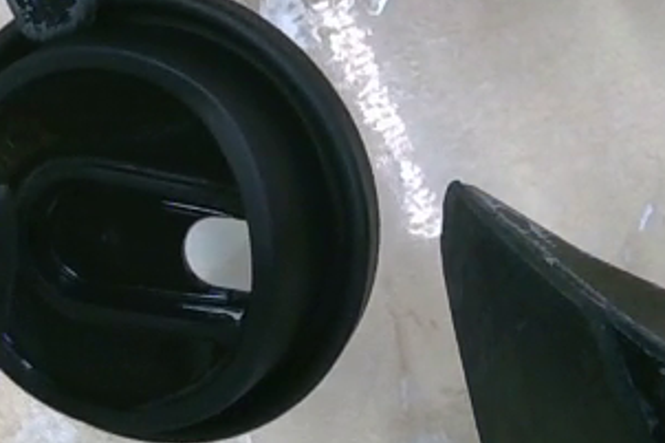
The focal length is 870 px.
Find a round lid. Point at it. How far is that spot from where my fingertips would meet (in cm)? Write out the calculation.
Where the fingertips would meet: at (227, 204), depth ≈ 14.9 cm
Round lid: at (263, 109), depth ≈ 14.3 cm
Forward = object depth − fingertip depth = 14.3 − 14.9 = -0.6 cm
Right of the fingertips ≈ 0.6 cm
Down from the fingertips ≈ -1.6 cm
Total distance = √(forward² + right² + down²) = √((-0.6)² + 0.6² + (-1.6)²) = 1.8 cm
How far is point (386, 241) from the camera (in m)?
0.290
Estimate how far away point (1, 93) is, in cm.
15.3
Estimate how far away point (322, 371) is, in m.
0.153
